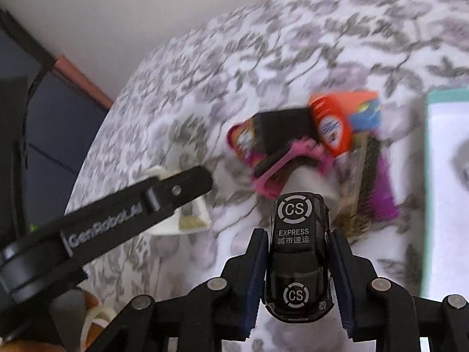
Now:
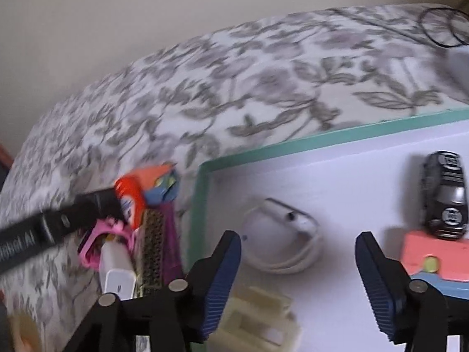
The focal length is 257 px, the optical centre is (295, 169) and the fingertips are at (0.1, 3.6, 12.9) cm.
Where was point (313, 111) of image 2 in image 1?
out of view
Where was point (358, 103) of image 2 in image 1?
out of view
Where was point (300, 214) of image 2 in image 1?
out of view
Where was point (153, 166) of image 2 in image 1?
[349, 92]
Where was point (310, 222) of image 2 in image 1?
out of view
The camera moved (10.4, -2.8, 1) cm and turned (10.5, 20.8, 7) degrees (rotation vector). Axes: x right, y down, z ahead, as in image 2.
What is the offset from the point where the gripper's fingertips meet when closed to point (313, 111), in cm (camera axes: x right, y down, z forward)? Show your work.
Match in image 1: out of view, so can't triangulate
Estimated depth ≈ 25.0 cm
Right of the camera = (x - centre x) × depth / focal length = (313 - 295) × 25.0 / 257 = 1.8 cm
Down from the camera = (y - centre y) × depth / focal length = (111 - 169) × 25.0 / 257 = -5.6 cm
Offset = (right, down, depth) - fingertips = (1.8, -5.6, 25.0) - (0.1, 3.6, 12.9) = (1.7, -9.2, 12.1) cm
Between the fingers? no
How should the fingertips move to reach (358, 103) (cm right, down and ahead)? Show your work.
Match in image 1: out of view, so can't triangulate
Estimated depth ≈ 24.6 cm
Right of the camera ≈ 6.3 cm
Down from the camera ≈ -6.6 cm
Offset = (right, down, depth) - fingertips = (6.3, -6.6, 24.6) - (0.1, 3.6, 12.9) = (6.2, -10.2, 11.7) cm
Between the fingers? no
